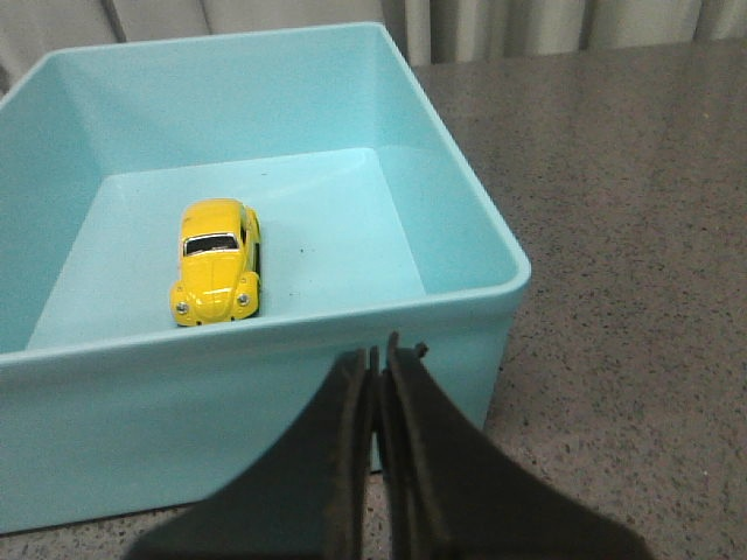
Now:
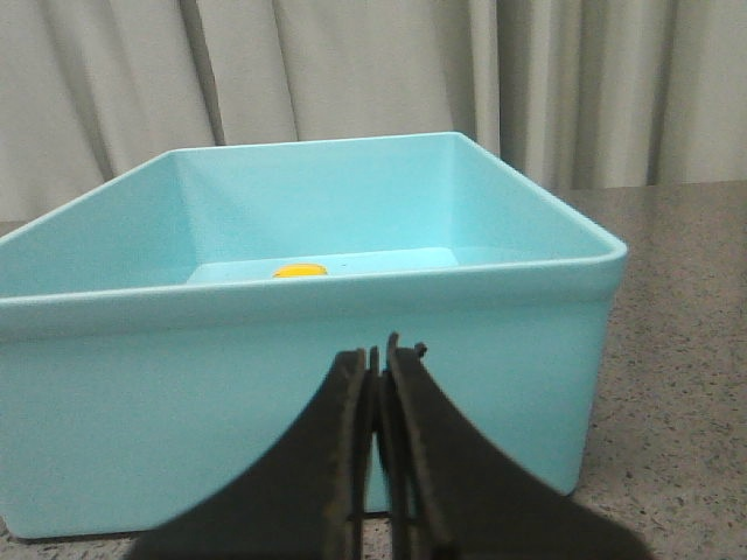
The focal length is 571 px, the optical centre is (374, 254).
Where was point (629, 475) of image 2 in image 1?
[526, 423]
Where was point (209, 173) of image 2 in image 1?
[100, 76]
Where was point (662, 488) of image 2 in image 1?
[553, 435]
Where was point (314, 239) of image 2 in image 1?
[230, 144]
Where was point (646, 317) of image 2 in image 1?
[558, 235]
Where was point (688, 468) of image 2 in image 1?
[577, 412]
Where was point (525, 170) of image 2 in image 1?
[456, 35]
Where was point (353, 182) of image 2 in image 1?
[266, 81]
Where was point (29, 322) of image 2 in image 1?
out of view
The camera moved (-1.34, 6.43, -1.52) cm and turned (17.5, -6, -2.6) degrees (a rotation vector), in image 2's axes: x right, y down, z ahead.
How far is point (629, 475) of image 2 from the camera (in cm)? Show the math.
Match in image 1: (526, 423)
Lens distortion: small
With the camera's turn undone = (526, 423) rotated by (-17.5, 6, 2.6) degrees = (609, 661)
Parallax in y = 661 - 475 = 186 px
Pixels from centre = 661 - 254 = 407 px
Depth = (focal length · move down - pixels from centre · move ahead) / parallax = (571 · 6.43 - 407 · (-1.52)) / 186 = (3671.53 - (-618.64)) / 186 = 4290.17 / 186 = 23.1 cm
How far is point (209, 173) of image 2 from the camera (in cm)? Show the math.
Match in image 1: (100, 76)
Lens distortion: small
With the camera's turn undone = (100, 76) rotated by (-17.5, 6, 2.6) degrees = (185, 250)
Parallax in y = 250 - 173 = 77 px
Pixels from centre = 250 - 254 = -4 px
Depth = (focal length · move down - pixels from centre · move ahead) / parallax = (571 · 6.43 - (-4) · (-1.52)) / 77 = (3671.53 - 6.08) / 77 = 3665.45 / 77 = 47.6 cm
